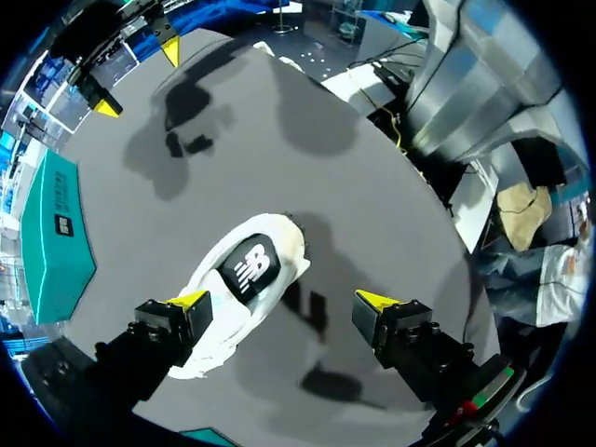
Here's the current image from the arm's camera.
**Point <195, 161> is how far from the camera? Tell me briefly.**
Roughly 29 centimeters from the viewpoint.

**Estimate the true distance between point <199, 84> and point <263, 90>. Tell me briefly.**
Close to 16 centimeters.

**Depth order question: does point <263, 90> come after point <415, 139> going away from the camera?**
No

